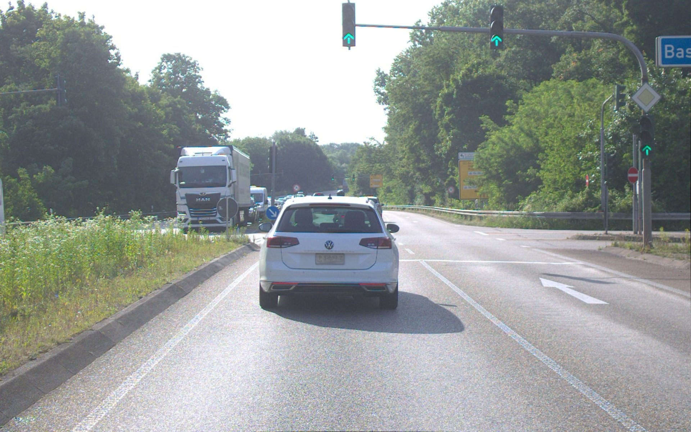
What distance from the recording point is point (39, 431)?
7755 mm

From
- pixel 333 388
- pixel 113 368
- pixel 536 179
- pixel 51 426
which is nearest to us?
pixel 51 426

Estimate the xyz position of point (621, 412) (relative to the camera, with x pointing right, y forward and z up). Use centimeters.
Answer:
(198, 874, -141)

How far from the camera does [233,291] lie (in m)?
18.7

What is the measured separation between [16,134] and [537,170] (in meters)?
33.2

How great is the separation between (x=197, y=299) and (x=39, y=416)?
29.3ft

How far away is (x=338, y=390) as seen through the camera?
9576 mm

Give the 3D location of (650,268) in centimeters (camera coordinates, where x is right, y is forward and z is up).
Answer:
(650, 2608, -119)

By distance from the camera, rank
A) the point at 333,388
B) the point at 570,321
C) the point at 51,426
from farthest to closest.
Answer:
the point at 570,321, the point at 333,388, the point at 51,426

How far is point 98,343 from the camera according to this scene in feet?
37.1

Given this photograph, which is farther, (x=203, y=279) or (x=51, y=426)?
(x=203, y=279)

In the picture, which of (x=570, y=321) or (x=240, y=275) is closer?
(x=570, y=321)

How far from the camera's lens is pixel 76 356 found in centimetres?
1050

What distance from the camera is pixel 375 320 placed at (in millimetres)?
14900

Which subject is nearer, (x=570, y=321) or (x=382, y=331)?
(x=382, y=331)

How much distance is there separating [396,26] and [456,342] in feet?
66.7

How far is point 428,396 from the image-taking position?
30.6 ft

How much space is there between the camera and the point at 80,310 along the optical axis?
14.0 m

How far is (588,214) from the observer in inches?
2290

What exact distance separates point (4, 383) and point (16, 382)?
8 centimetres

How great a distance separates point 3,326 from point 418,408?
5.00m

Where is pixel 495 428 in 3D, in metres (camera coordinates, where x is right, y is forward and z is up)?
(1.02, 8.21, -1.43)

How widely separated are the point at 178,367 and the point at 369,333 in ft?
10.8
